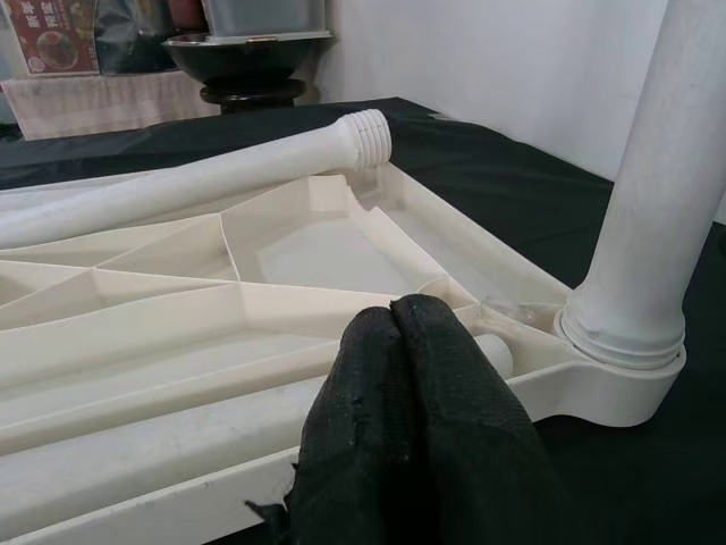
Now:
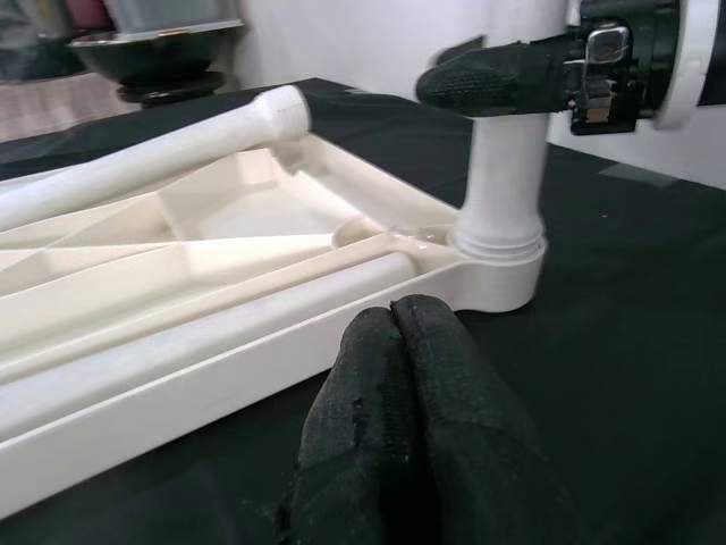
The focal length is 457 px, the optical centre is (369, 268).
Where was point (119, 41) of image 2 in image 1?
[210, 43]
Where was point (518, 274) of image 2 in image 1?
[645, 389]
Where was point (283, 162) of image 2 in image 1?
[356, 191]
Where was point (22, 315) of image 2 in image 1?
[57, 345]
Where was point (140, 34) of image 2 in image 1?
[230, 38]
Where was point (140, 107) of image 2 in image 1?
[219, 109]
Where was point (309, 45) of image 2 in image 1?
[395, 63]
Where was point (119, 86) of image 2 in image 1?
[203, 87]
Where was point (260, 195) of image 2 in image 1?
[329, 226]
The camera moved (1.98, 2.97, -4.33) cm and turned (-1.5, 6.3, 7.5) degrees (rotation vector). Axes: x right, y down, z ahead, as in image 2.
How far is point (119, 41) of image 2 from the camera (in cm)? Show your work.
In image 1: (210, 43)
Lens distortion: small
Corrected for the turn = (210, 43) rotated by (1.5, -6.3, -7.5) degrees = (117, 44)
Shift in y = 44 - 41 = 3 px, too small to triangulate
Depth ~ 88.7 cm
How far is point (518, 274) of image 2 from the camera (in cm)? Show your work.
In image 1: (645, 389)
Lens distortion: small
Corrected for the turn = (645, 389) rotated by (1.5, -6.3, -7.5) degrees = (591, 338)
Shift in x = 591 - 518 = 73 px
Pixels from centre = 591 - 369 = 222 px
Depth = (focal length * move right - pixels from centre * move ahead) / shift = (457 * 1.98 - 222 * (-4.33)) / 73 = (904.86 - (-961.26)) / 73 = 1866.12 / 73 = 25.6 cm
